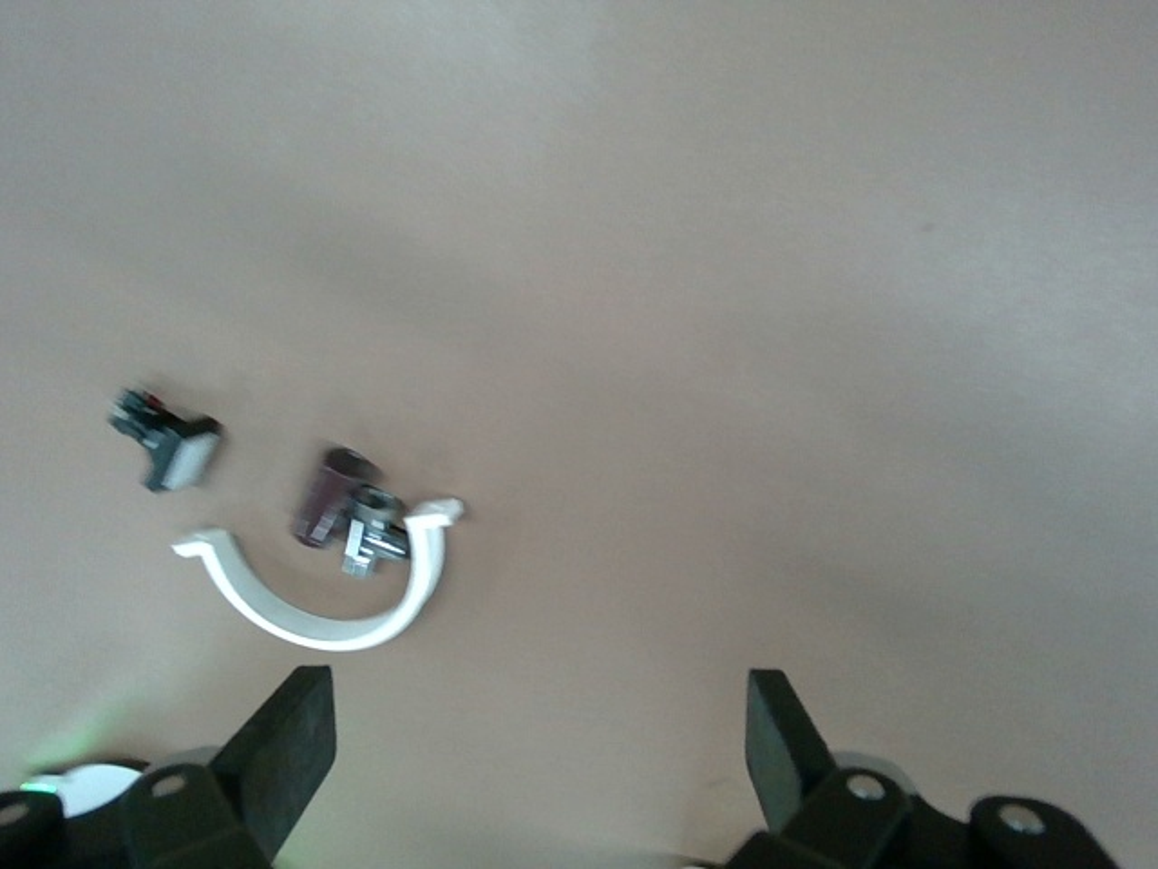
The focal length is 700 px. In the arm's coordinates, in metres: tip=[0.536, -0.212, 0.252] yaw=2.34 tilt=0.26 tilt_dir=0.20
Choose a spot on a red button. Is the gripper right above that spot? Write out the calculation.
Red button: pixel (163, 435)
Going straight down, the gripper lands at: (629, 414)
Gap right in the image ≈ -0.292 m
Gap up in the image ≈ -0.014 m
Image right, in the arm's axes = (cos(yaw), sin(yaw)) = (cos(2.34), sin(2.34)) = (-0.696, 0.718)
Image up, in the arm's axes = (-sin(yaw), cos(yaw)) = (-0.718, -0.696)
Move = gap right × image right + gap up × image up = -0.292 × (-0.696, 0.718) + (-0.014) × (-0.718, -0.696) = (0.213, -0.200) m
Goal = tip + move = (0.536, -0.212) + (0.213, -0.200) = (0.749, -0.412) m
Length of the move = √(0.213² + (-0.200)²) = 0.292 m
Lined up (within 0.02 m)? 0.292 ≥ 0.02, so no
